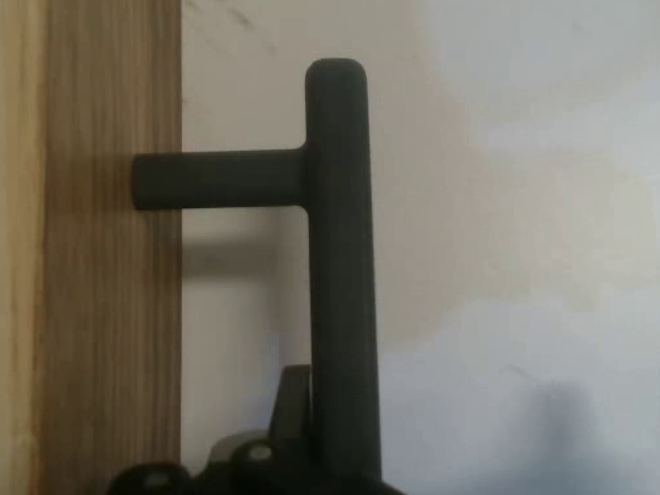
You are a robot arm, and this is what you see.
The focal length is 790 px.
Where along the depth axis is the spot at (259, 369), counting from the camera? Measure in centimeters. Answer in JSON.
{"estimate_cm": 24.2}
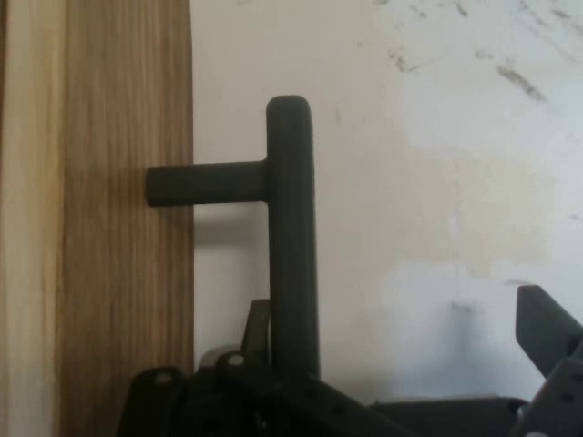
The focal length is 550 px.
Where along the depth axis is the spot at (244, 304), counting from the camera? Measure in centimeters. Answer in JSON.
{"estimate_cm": 23.7}
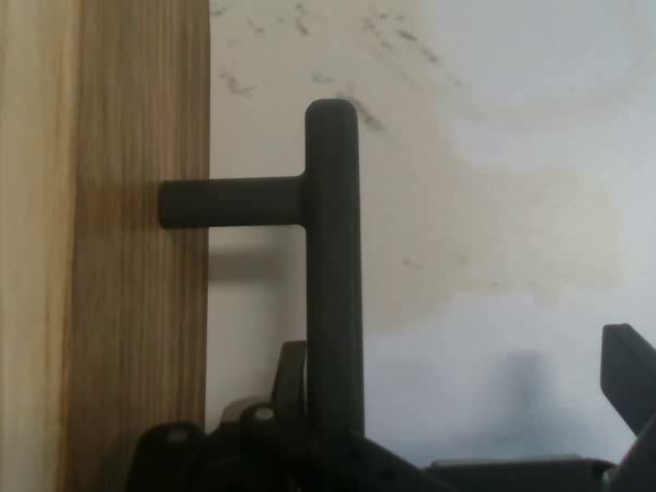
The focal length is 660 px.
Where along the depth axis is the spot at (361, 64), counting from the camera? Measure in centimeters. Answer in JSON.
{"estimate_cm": 25.4}
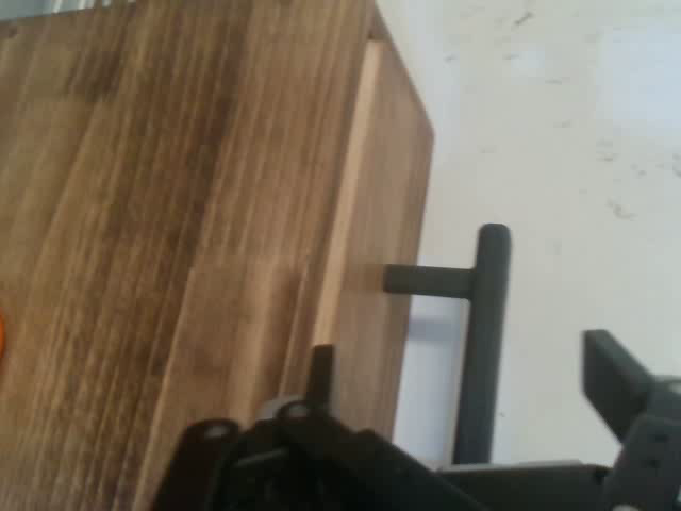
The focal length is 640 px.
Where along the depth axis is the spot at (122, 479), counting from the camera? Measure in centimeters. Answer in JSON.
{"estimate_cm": 22.8}
